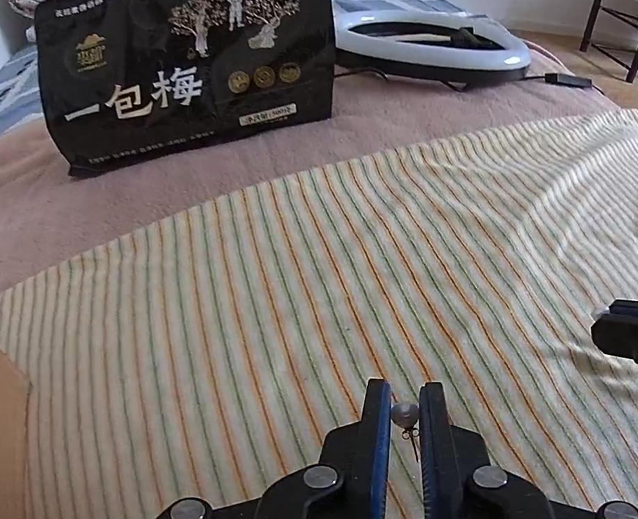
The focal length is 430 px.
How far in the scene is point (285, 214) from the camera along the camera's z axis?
26.2 centimetres

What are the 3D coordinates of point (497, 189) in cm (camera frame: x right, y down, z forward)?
(12.0, -4.9, 27.0)

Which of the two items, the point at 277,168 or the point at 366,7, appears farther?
the point at 366,7

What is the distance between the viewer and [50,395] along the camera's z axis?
0.185 meters

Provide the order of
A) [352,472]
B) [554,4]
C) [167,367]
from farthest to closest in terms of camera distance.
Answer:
[554,4] → [167,367] → [352,472]

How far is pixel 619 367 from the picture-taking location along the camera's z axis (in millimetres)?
178

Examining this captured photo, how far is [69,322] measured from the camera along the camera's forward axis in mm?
216

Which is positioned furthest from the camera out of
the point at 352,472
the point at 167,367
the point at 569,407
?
the point at 167,367

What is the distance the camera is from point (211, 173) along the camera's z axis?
30.2cm

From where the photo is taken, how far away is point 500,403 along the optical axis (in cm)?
17.3

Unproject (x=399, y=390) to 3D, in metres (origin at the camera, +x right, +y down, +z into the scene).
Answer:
(0.035, 0.058, 0.182)

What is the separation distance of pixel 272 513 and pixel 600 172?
34.6 centimetres

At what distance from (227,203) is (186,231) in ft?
0.104

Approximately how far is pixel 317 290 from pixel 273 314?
1.05 inches

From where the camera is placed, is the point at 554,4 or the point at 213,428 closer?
the point at 213,428

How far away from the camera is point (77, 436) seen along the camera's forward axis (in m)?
0.170

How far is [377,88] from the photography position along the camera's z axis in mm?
387

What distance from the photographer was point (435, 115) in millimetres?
350

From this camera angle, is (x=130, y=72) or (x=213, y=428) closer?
(x=213, y=428)

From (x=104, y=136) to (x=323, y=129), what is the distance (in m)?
0.178

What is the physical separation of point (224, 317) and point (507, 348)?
0.143 m

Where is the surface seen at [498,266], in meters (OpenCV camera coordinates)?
(0.100, 0.003, 0.225)

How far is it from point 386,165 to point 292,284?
11.9 cm
